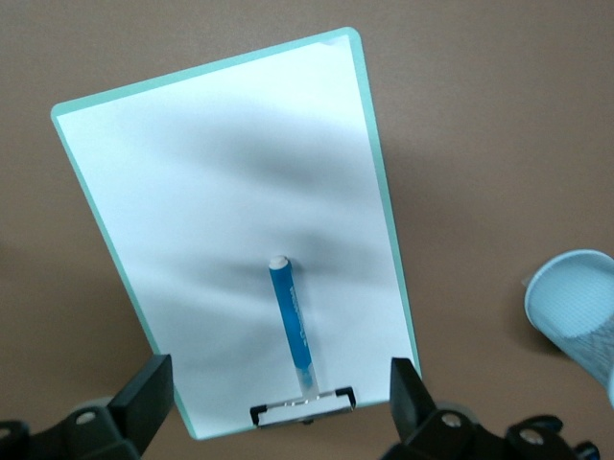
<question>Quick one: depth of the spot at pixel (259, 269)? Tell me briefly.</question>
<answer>Estimated at 29.8 cm.</answer>
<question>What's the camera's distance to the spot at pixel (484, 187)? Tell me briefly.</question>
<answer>The spot at pixel (484, 187) sits about 28.3 cm away.</answer>
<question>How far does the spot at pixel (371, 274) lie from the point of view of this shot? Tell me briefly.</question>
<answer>Roughly 30.1 cm.</answer>
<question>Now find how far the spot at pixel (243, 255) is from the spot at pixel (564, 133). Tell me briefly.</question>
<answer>Straight line: 25.9 cm.</answer>
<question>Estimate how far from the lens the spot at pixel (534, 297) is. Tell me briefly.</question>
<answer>Close to 29.7 cm.</answer>
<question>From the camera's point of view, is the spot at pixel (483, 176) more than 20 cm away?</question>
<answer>Yes.</answer>
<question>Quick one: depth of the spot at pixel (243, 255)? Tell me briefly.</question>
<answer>The camera is 29.4 cm from the spot at pixel (243, 255).</answer>
